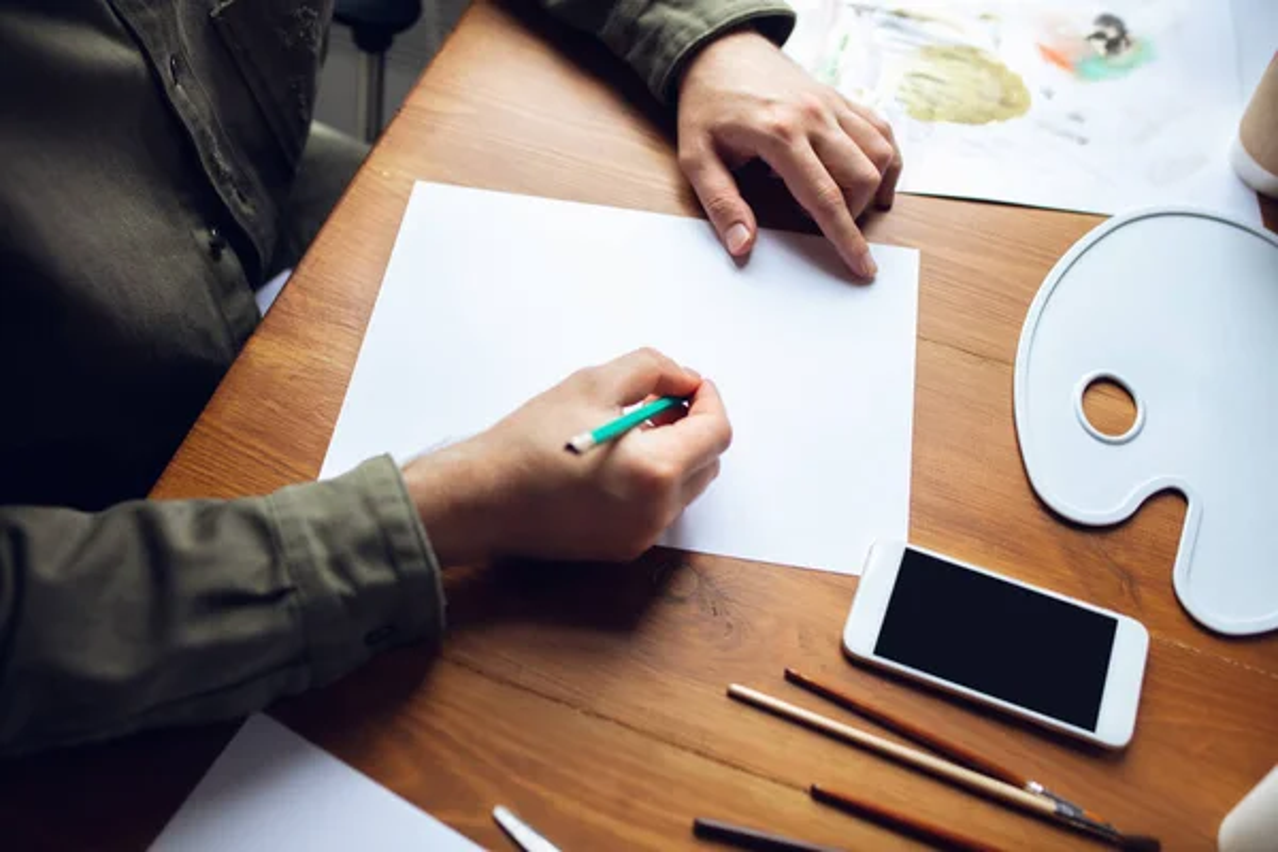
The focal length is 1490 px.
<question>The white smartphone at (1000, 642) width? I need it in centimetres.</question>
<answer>5.5 centimetres</answer>
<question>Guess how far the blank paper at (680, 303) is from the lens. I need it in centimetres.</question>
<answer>76.1 centimetres</answer>
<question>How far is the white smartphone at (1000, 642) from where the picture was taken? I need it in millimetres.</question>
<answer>668 millimetres</answer>
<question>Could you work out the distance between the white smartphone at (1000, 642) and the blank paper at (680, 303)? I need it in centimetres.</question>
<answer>23.2 centimetres</answer>
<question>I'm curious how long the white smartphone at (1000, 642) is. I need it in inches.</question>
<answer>5.3 inches</answer>
